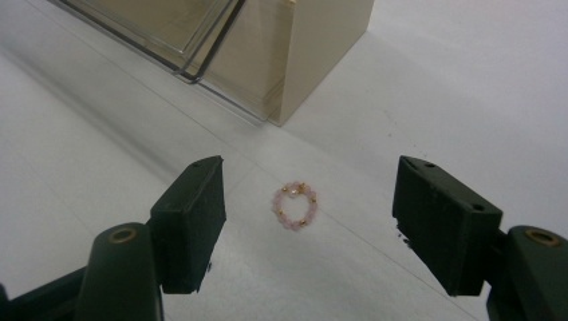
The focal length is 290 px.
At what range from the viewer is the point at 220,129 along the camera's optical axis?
0.657ft

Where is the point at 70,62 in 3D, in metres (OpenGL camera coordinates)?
(-0.176, 0.081, -0.239)

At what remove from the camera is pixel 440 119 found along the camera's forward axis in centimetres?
19.9

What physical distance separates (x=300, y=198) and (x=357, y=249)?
42mm

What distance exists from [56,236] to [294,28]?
17.7 cm

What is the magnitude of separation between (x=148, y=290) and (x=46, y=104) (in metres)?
0.234

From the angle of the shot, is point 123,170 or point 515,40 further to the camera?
point 515,40

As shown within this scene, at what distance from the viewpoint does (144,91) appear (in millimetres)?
219

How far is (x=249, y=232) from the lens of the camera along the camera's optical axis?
0.541 ft

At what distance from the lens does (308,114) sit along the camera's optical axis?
204 millimetres

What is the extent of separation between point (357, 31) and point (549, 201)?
170 mm

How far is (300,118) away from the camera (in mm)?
203

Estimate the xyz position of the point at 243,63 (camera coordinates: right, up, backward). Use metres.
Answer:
(-0.025, 0.061, -0.183)

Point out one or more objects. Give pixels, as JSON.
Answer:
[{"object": "bead ring", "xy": [295, 205]}]

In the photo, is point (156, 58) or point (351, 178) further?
point (351, 178)

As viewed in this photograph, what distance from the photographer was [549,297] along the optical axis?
49 mm

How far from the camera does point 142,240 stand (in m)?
0.065

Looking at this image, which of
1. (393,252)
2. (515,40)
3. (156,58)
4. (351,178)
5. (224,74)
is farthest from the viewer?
(515,40)
